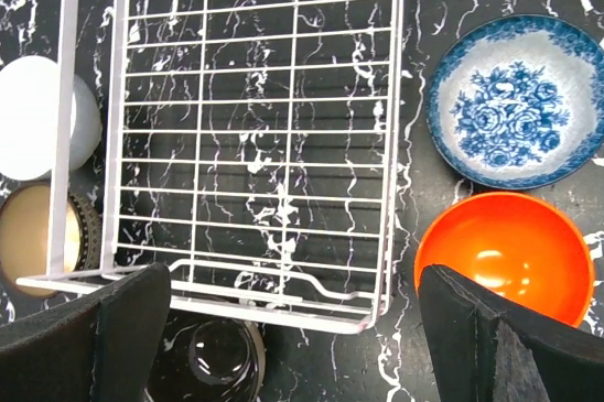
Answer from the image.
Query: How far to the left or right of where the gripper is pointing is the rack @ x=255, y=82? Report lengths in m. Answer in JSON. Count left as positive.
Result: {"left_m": 0.046}
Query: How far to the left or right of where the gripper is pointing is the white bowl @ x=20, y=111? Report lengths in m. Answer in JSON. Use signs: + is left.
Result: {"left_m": 0.271}
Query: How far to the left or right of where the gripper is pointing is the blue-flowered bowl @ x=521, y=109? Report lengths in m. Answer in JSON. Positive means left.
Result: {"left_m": -0.167}
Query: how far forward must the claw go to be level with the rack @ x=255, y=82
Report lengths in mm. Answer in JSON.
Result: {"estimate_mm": 280}
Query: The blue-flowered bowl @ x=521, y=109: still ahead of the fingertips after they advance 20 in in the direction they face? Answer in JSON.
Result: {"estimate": false}
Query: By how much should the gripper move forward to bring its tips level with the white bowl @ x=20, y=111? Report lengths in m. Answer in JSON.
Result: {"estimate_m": 0.264}
